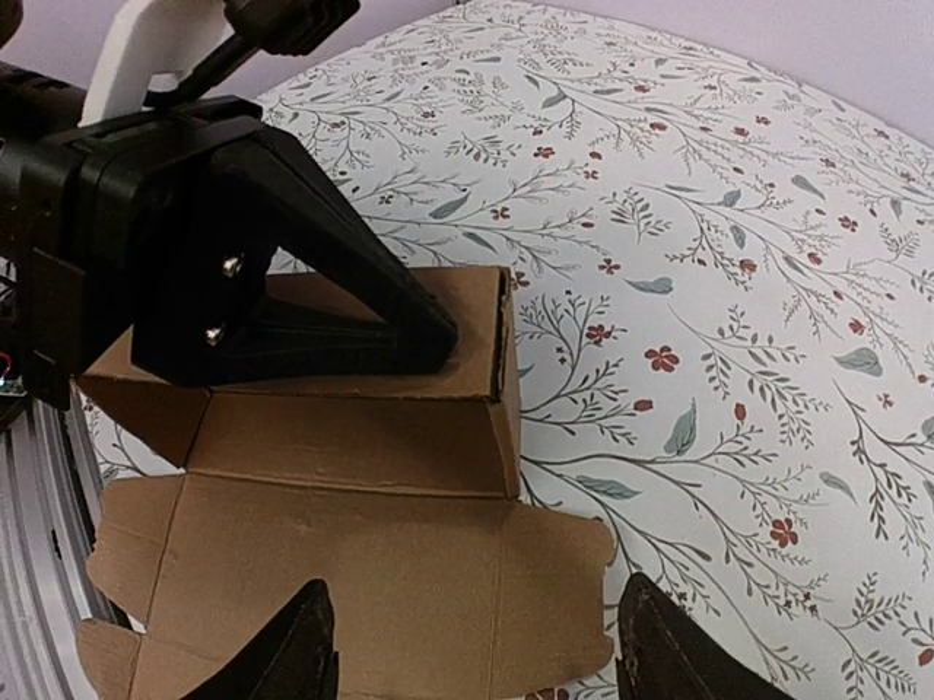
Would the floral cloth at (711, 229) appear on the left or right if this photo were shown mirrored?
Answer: left
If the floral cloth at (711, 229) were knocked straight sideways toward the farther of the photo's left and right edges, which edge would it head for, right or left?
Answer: left
